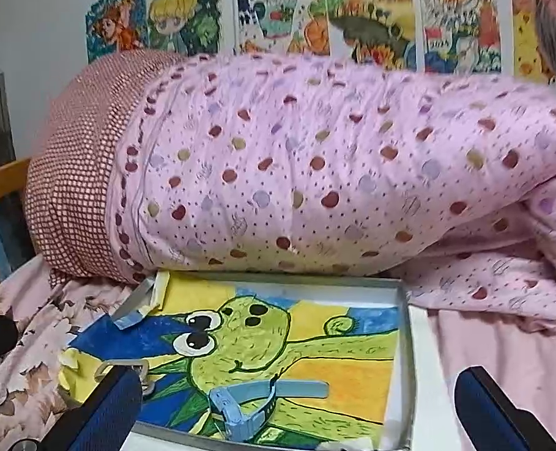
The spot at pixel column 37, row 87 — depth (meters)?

Depth: 1.172 m.

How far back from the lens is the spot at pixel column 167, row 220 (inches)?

It's about 18.1 in away.

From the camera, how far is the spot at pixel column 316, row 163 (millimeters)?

I'd estimate 416 mm.

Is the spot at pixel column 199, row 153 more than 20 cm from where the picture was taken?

yes

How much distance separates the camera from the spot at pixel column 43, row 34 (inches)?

43.1 in, roughly.

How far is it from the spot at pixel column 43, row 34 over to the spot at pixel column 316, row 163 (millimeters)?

It's about 1343 mm.

